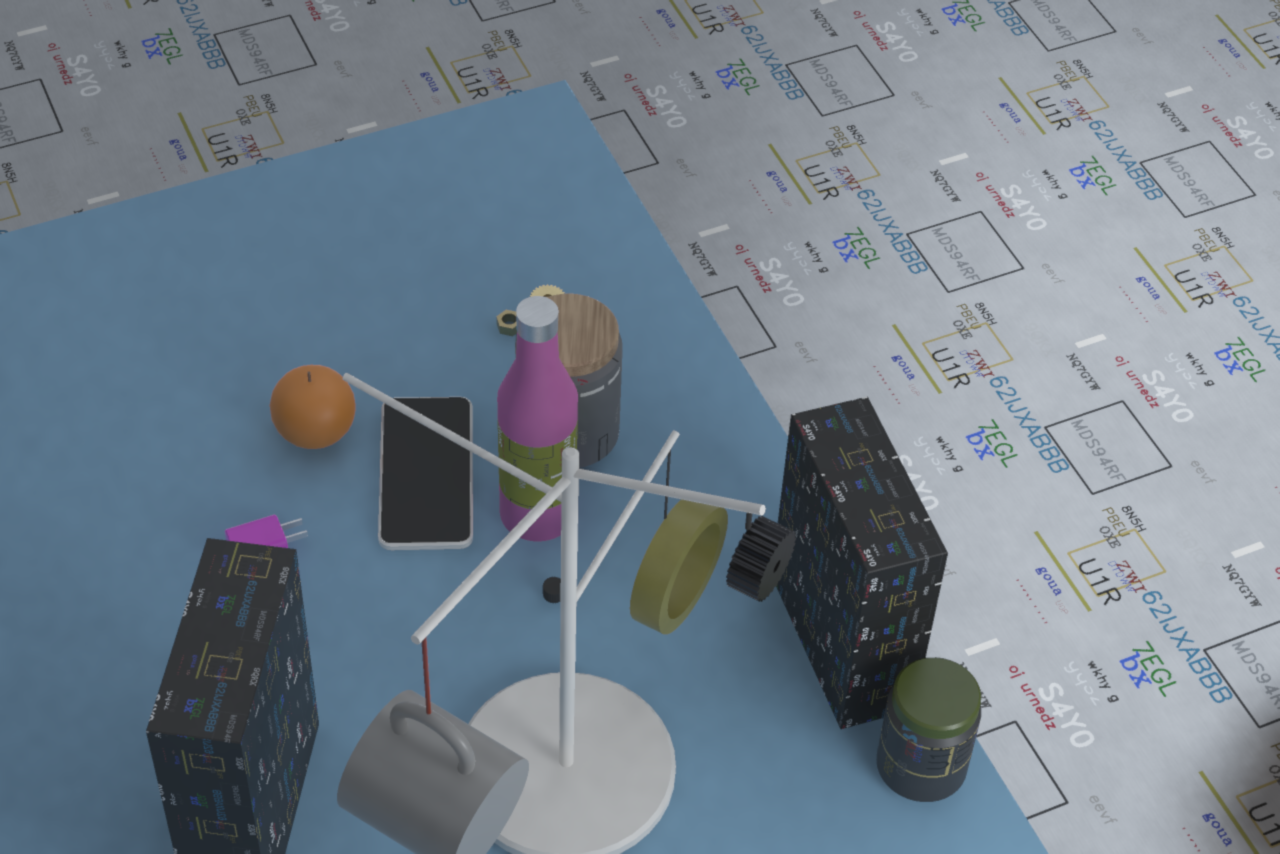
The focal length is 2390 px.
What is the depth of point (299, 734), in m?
1.67
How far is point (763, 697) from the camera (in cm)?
177.3
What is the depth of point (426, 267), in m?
2.05
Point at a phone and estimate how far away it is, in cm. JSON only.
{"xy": [426, 476], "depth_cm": 188.7}
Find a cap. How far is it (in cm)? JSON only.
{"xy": [552, 589], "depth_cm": 181.6}
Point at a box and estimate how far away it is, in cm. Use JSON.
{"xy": [236, 705], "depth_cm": 150.2}
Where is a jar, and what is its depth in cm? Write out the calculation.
Position in the image: (929, 729)
Edge pixels: (884, 718), (974, 740)
Apparent size = sqrt((974 - 884)^2 + (740 - 718)^2) = 93 px
Physical size: about 6.4 cm
Distance from the camera = focal length * physical size / apparent size = 2390 * 6.4 / 93 = 164.5 cm
